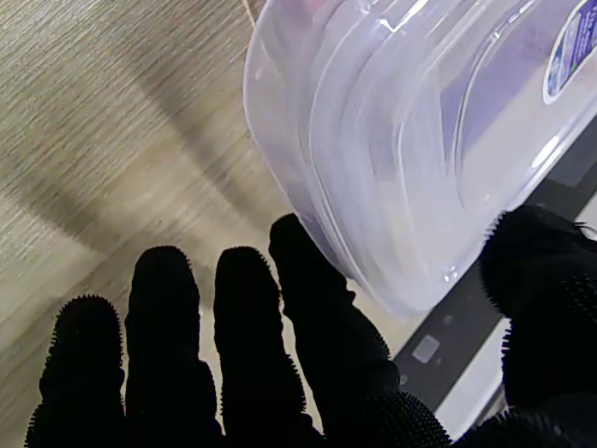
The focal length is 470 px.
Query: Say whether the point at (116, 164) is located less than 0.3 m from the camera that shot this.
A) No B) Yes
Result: B
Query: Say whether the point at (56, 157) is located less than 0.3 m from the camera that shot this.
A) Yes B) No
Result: A
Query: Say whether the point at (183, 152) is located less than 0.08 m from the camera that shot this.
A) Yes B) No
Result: B
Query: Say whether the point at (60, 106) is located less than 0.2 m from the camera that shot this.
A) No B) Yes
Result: B
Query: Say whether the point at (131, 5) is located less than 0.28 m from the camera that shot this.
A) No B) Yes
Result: B
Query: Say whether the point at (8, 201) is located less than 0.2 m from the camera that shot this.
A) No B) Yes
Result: B
